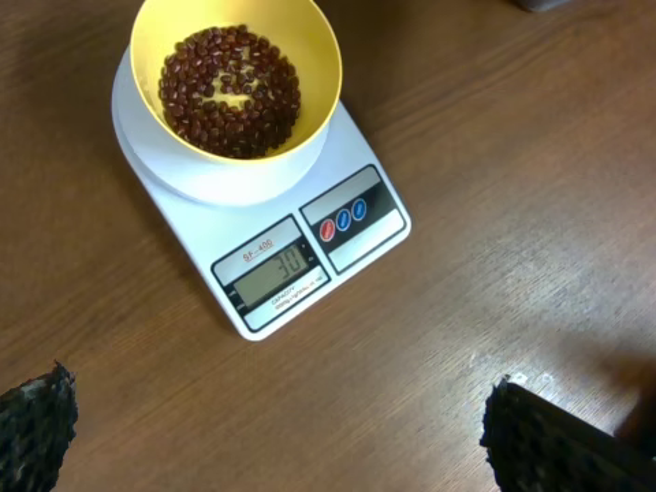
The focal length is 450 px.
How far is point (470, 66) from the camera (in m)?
0.384
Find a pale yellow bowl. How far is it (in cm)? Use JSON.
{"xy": [301, 33], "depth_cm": 28.1}
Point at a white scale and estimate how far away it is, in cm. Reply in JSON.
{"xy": [282, 224], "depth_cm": 30.9}
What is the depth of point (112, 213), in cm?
30.7
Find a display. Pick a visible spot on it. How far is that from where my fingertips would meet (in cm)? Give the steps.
Where the fingertips would meet: pixel (283, 403), depth ≈ 9.5 cm
Display: pixel (284, 265), depth ≈ 31.0 cm
Ahead = object depth − fingertip depth = 31.0 − 9.5 = 21.5 cm
Right of the fingertips ≈ -0.1 cm
Down from the fingertips ≈ -2.0 cm
Distance = √(ahead² + right² + down²) = √(21.5² + (-0.1)² + (-2.0)²) = 21.6 cm
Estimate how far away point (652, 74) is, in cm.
42.8
